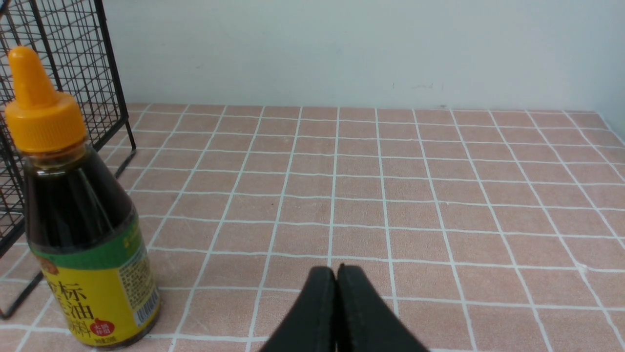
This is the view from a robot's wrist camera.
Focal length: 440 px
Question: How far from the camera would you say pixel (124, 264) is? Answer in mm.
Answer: 249

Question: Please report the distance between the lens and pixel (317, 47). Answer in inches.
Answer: 21.4

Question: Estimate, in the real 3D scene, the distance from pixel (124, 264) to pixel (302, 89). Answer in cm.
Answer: 37.9

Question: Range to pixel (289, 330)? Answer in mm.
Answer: 82

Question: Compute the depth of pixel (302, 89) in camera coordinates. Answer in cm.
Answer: 57.8

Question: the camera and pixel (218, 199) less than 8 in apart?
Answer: Nope

